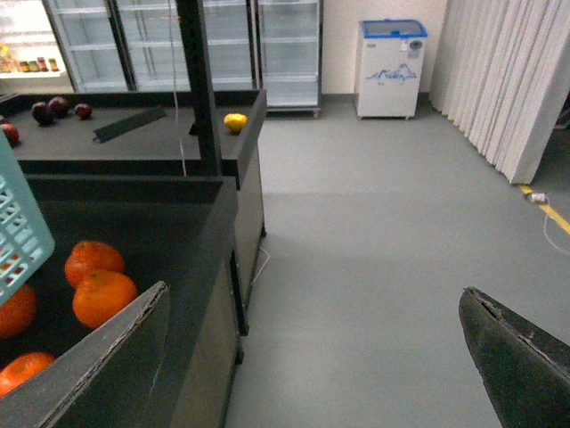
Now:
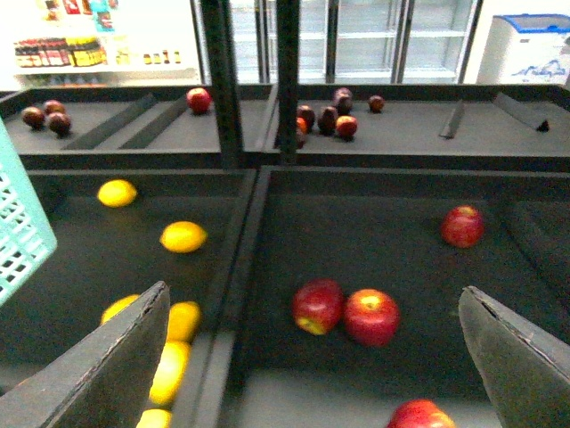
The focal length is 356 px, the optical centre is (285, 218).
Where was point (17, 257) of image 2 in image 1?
[16, 258]
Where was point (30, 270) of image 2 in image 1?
[30, 271]
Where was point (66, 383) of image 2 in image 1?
on the gripper
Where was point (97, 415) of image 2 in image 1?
on the gripper
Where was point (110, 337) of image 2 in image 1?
on the gripper
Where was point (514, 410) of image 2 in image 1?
on the gripper
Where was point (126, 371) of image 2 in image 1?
on the gripper
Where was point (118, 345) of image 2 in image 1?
on the gripper
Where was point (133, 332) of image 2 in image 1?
on the gripper
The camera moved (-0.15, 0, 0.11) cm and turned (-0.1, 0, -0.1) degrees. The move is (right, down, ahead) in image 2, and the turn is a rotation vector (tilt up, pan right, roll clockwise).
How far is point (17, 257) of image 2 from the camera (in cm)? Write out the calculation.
Match in image 1: (16, 258)
Lens distortion: small
Without the rotation = (16, 258) rotated by (0.1, 0, 0.1) degrees = (16, 257)
Disparity in x = 16 - 17 = -1 px, too small to triangulate
Depth ≈ 43.4 cm
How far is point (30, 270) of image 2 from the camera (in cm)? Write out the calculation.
Match in image 1: (30, 271)
Lens distortion: small
Without the rotation = (30, 271) rotated by (0.1, 0, 0.1) degrees = (30, 270)
Disparity in x = 30 - 30 = 0 px, too small to triangulate
Depth ≈ 43.7 cm
